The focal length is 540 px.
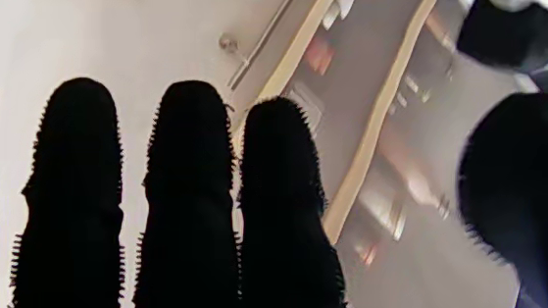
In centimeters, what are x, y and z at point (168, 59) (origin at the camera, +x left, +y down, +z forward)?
(15.2, -13.4, 74.9)

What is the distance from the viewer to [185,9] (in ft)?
2.565

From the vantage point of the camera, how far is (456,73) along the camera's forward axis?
1191 mm

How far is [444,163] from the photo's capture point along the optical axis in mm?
1082

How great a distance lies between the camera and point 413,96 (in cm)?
107.0

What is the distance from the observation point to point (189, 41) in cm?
77.4

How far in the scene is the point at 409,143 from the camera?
1.028m

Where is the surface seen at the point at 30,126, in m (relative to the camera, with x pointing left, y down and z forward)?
(0.298, -0.035, 0.618)

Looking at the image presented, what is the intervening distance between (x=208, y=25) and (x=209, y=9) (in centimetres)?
2.6

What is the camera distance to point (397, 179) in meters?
0.978

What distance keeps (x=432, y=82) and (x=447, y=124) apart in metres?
0.086

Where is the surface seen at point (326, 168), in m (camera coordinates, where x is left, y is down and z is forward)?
(-0.078, 0.023, 0.872)

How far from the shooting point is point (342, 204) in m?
0.877

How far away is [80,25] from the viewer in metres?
0.682

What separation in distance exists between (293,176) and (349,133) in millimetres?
830
